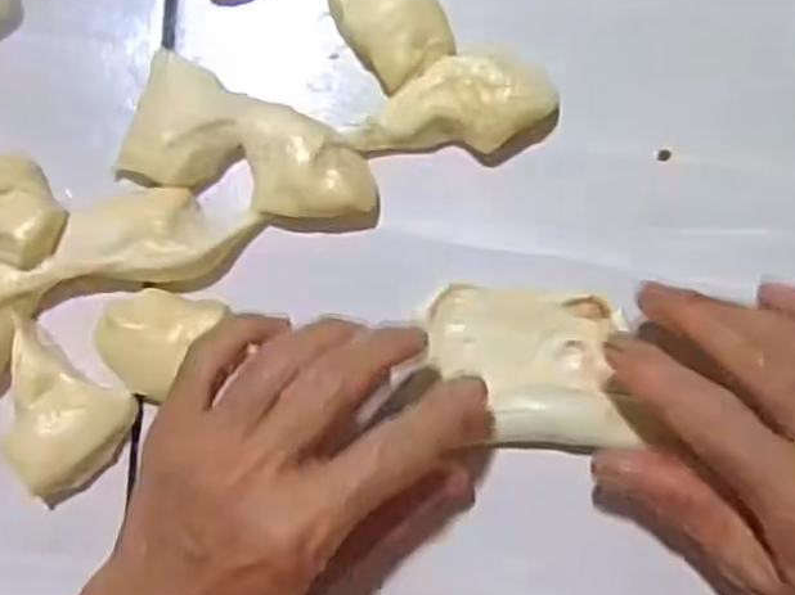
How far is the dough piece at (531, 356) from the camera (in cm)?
33.0
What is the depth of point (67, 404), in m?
0.327
